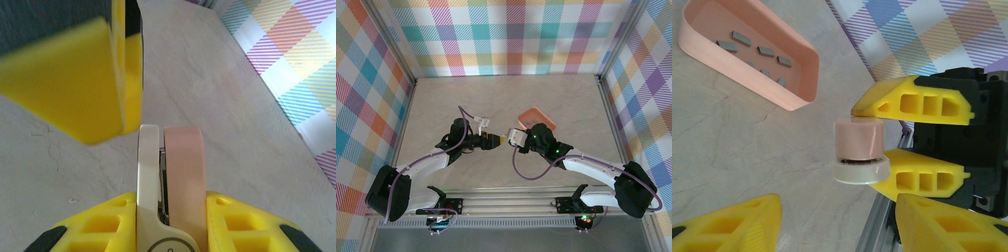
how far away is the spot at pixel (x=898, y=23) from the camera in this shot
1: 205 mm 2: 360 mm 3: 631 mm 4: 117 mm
3
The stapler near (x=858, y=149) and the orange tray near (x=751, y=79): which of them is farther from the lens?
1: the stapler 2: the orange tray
2
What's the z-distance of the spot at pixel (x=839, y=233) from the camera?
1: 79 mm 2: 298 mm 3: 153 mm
2
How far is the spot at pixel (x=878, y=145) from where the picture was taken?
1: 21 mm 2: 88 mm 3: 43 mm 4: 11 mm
2
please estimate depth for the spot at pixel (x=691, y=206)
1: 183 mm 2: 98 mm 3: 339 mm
1
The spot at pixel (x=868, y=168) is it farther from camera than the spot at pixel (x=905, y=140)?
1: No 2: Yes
1
